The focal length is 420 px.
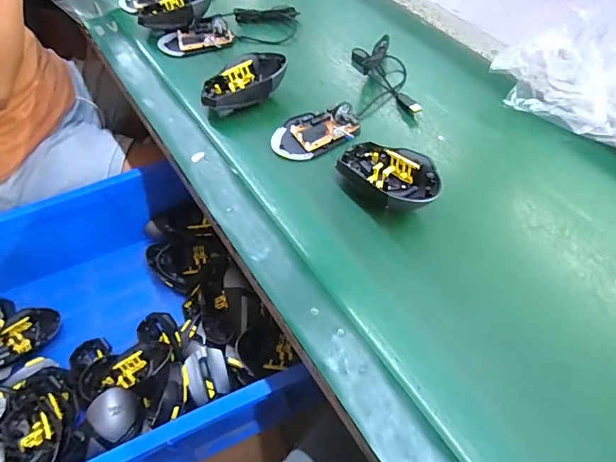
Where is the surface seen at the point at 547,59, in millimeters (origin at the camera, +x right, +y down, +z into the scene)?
(332, -238, 584)

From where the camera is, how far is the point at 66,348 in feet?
2.36

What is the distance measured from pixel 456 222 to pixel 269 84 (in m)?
0.28

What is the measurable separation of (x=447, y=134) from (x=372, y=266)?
214mm

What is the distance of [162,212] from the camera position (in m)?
0.77

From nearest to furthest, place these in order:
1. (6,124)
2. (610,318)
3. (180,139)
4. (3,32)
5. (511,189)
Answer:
(610,318)
(511,189)
(180,139)
(3,32)
(6,124)

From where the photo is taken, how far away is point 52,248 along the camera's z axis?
779 mm

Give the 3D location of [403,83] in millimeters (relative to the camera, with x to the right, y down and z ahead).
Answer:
(131, -201, 577)

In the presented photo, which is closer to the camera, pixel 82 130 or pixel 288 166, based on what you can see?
pixel 288 166

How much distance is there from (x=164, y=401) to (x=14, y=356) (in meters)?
0.35

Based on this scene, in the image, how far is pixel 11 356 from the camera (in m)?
0.70

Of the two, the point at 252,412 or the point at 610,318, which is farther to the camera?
the point at 252,412

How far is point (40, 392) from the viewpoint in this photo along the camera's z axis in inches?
24.45

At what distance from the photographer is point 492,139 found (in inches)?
20.65

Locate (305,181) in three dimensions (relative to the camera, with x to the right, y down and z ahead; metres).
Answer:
(-0.002, -0.057, 0.489)

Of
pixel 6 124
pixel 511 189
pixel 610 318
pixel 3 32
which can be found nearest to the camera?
pixel 610 318

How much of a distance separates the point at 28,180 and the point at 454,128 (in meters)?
0.72

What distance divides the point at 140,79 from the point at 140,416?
1.527 feet

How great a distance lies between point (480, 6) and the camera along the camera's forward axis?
2.238 ft

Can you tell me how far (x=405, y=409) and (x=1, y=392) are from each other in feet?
2.06

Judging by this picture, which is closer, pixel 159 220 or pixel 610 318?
pixel 610 318

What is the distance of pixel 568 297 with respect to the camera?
0.40m

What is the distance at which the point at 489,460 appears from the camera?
1.080ft
